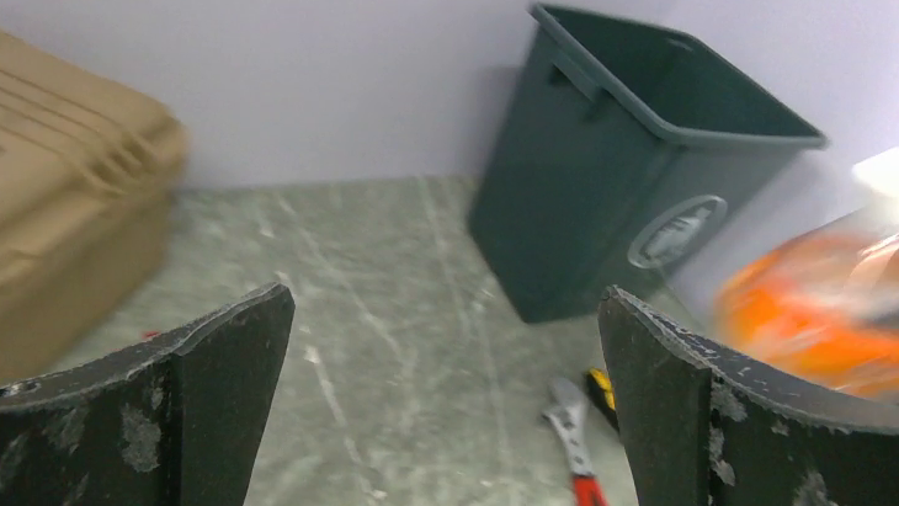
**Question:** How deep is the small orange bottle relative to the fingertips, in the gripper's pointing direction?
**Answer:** 0.033 m

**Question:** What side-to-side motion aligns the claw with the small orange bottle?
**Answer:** right 0.165 m

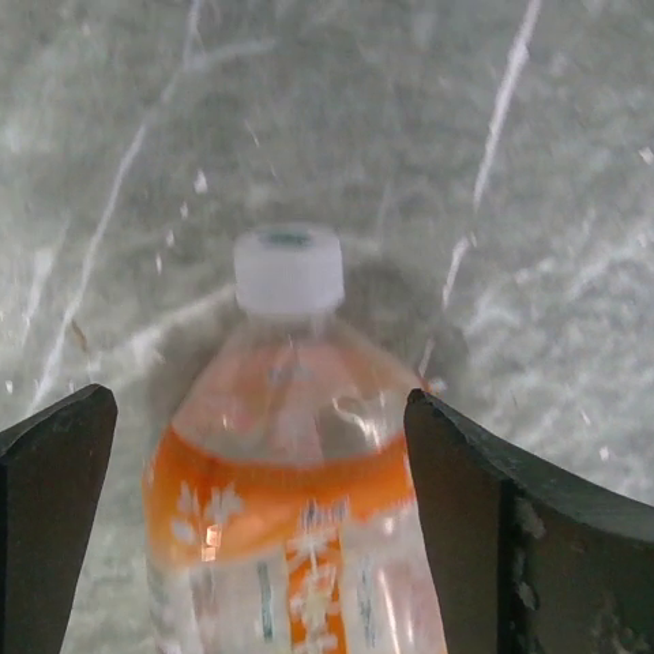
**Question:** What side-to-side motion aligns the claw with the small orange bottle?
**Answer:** right 0.009 m

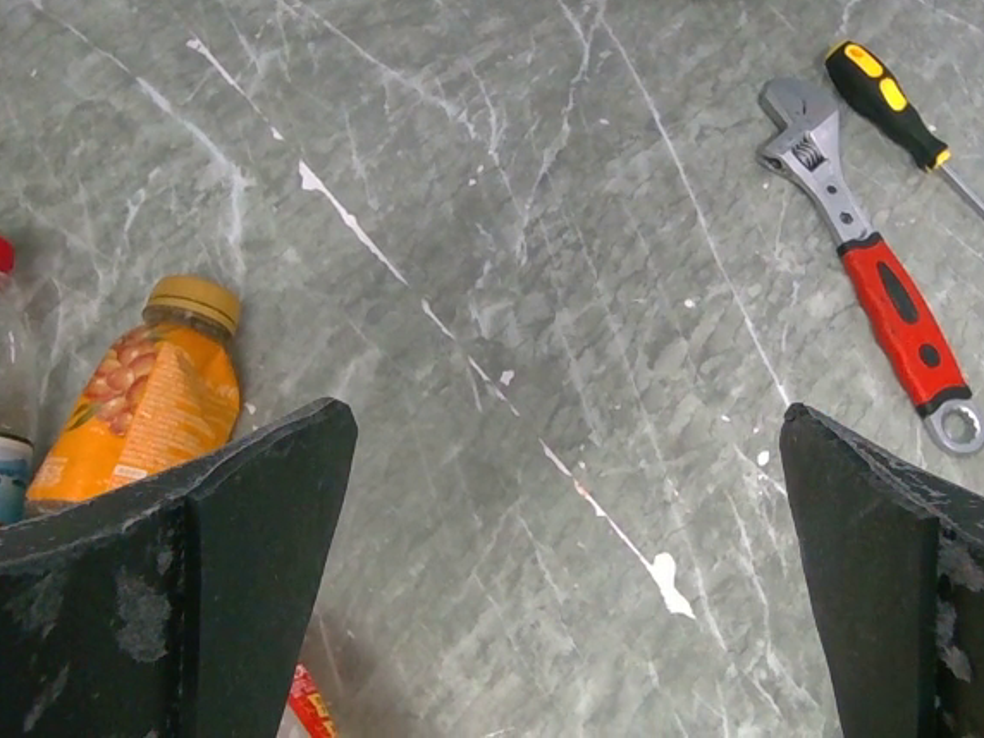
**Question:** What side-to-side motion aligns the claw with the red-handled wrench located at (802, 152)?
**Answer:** right 0.131 m

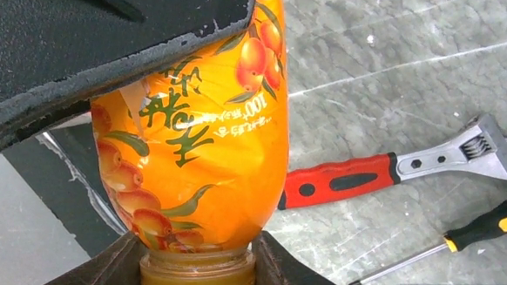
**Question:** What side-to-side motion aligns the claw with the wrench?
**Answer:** right 0.231 m

